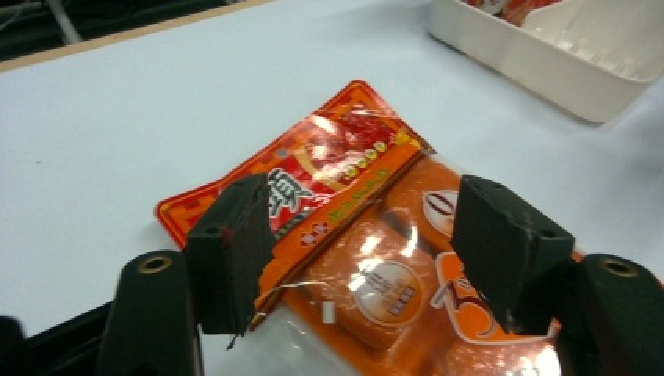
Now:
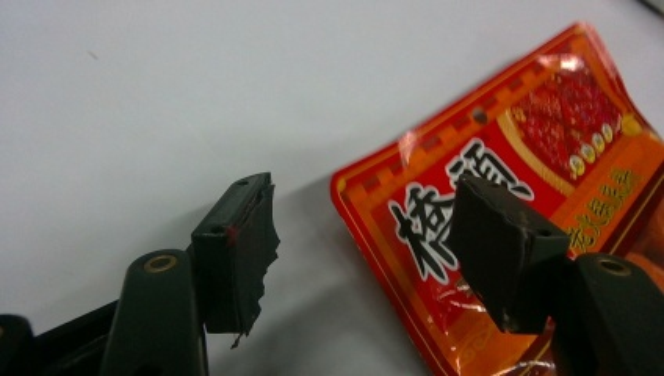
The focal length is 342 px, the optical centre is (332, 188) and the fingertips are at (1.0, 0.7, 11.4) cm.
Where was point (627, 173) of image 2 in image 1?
[385, 170]
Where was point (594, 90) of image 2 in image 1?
[373, 120]
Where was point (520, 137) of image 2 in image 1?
[310, 161]
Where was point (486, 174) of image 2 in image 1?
[280, 188]
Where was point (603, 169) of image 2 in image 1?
[371, 170]
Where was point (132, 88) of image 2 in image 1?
[62, 176]
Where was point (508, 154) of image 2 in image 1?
[299, 173]
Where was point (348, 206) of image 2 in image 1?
[167, 217]
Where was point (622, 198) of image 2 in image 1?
[376, 186]
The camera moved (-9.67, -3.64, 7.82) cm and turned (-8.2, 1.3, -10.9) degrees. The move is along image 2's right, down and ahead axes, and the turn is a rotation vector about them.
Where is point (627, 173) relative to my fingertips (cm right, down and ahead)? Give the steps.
Match in image 1: (385, 170)
Lens distortion: small
Corrected for the turn = (385, 170) rotated by (8.2, -1.3, 10.9) degrees = (385, 130)
Shift in x = 385 - 627 = -242 px
Pixels from centre = 385 - 332 = 53 px
Depth = (focal length * move right - pixels from centre * move ahead) / shift = (342 * (-9.67) - 53 * 7.82) / (-242) = (-3307.14 - 414.46) / (-242) = -3721.6 / (-242) = 15.4 cm
Right of the camera ~ 13.5 cm
Down from the camera ~ -0.7 cm
Offset = (right, down, depth) - fingertips = (13.5, -0.7, 15.4) - (1.0, 0.7, 11.4) = (12.5, -1.4, 4.0) cm
Between the fingers? no
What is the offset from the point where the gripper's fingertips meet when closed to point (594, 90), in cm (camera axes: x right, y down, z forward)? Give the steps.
Match in image 1: (373, 120)
Lens distortion: small
Corrected for the turn = (373, 120) rotated by (8.2, -1.3, 10.9) degrees = (384, 77)
Shift in x = 384 - 594 = -210 px
Pixels from centre = 384 - 332 = 52 px
Depth = (focal length * move right - pixels from centre * move ahead) / shift = (342 * (-9.67) - 52 * 7.82) / (-210) = (-3307.14 - 406.64) / (-210) = -3713.78 / (-210) = 17.7 cm
Right of the camera ~ 13.7 cm
Down from the camera ~ -5.2 cm
Offset = (right, down, depth) - fingertips = (13.7, -5.2, 17.7) - (1.0, 0.7, 11.4) = (12.7, -5.9, 6.3) cm
Between the fingers? no
